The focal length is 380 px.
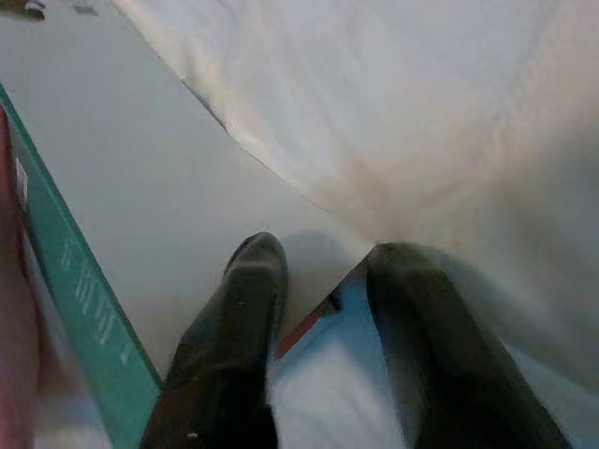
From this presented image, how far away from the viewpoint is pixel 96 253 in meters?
0.114

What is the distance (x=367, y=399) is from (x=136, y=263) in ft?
0.251

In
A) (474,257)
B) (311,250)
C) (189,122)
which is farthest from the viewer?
(189,122)

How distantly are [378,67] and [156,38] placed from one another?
0.345 feet

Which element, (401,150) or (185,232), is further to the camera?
(185,232)

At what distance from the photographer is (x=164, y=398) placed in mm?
60

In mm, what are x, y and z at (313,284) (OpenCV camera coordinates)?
(4, 18, 106)

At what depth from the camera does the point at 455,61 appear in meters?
0.081

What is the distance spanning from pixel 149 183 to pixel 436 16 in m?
0.097

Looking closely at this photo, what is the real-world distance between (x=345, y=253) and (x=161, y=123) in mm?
86

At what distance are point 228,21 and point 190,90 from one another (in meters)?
0.033

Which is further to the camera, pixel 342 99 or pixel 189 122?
pixel 189 122

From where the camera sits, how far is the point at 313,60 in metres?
0.107

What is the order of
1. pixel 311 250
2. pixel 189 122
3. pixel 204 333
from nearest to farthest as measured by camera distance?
1. pixel 204 333
2. pixel 311 250
3. pixel 189 122

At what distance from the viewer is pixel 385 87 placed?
0.094 m

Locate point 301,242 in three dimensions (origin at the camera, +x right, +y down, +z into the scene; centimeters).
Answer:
(0.1, 0.6, 11.2)

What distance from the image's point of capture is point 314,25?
0.104 metres

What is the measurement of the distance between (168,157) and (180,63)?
43 millimetres

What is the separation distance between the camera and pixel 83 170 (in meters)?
0.132

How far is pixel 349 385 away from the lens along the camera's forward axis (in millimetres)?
108

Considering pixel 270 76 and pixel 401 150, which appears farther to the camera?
pixel 270 76

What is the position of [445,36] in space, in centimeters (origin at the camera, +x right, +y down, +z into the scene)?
(3.1, -4.0, 8.1)

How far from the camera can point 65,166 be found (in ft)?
0.438
